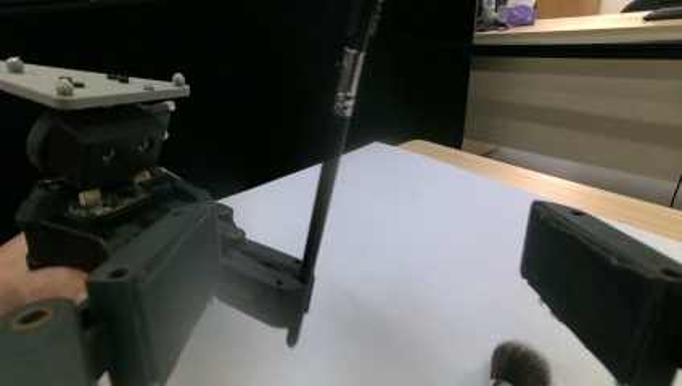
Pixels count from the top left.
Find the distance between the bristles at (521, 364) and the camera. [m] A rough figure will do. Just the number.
0.21
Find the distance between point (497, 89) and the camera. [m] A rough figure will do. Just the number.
1.56
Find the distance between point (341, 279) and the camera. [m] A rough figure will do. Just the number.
0.34
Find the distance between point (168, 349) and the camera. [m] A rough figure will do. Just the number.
0.07
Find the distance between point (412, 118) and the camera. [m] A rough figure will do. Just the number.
1.56
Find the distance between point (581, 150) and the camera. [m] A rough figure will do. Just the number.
1.37
